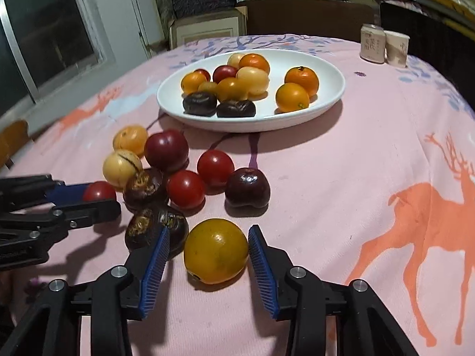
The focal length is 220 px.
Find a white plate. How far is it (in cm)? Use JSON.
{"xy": [282, 60], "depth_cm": 32.5}
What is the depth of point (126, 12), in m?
1.152
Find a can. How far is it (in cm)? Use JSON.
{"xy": [375, 53], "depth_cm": 32.8}
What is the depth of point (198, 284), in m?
0.123
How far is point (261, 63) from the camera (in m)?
0.274
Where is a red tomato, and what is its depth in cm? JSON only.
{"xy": [216, 167], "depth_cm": 16.6}
